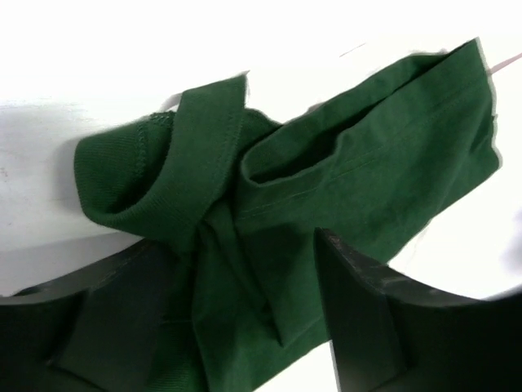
<question>how far is the green cloth located at <218, 181> away from the gripper tips
Measure in cm. Tell me briefly.</question>
<answer>4 cm, roughly.</answer>
